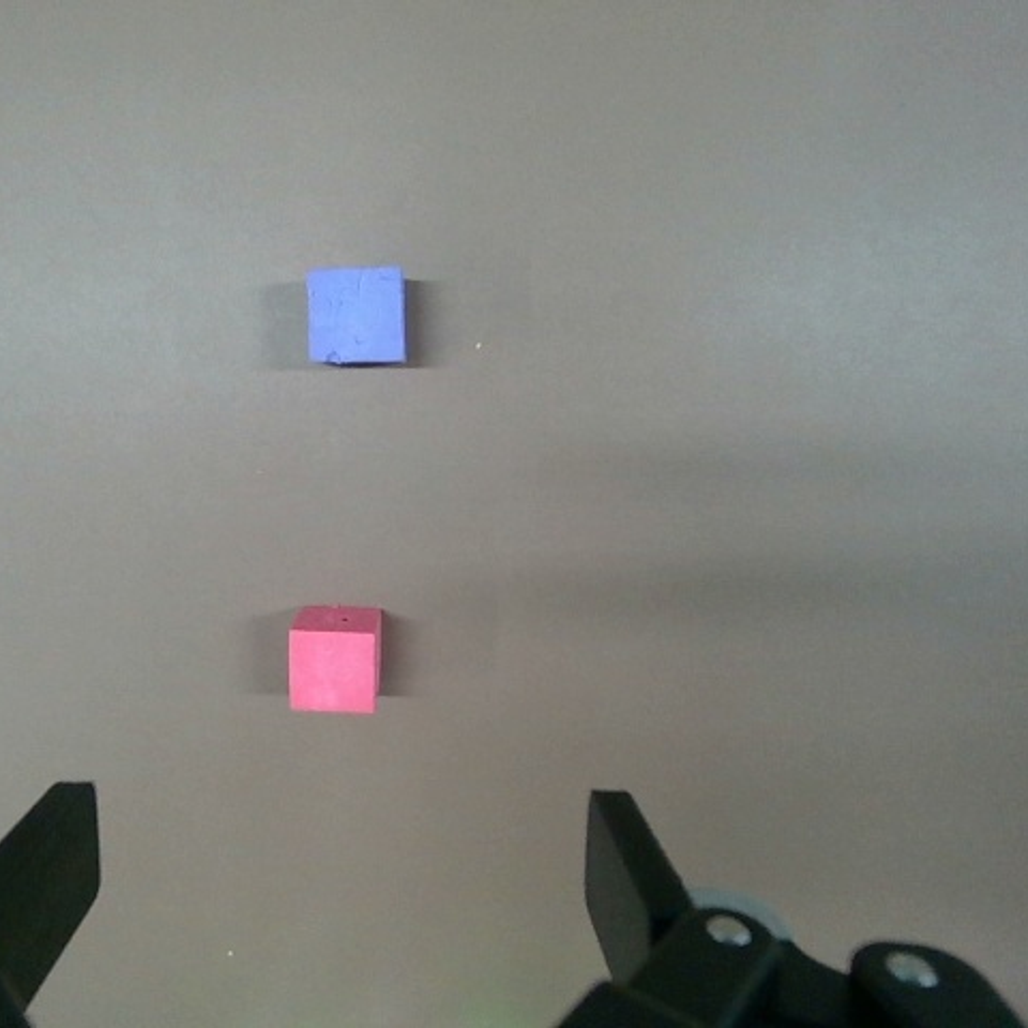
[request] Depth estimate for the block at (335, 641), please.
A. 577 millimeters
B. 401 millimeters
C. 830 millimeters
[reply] A
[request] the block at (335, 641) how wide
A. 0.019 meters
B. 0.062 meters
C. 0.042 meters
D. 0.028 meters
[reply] B
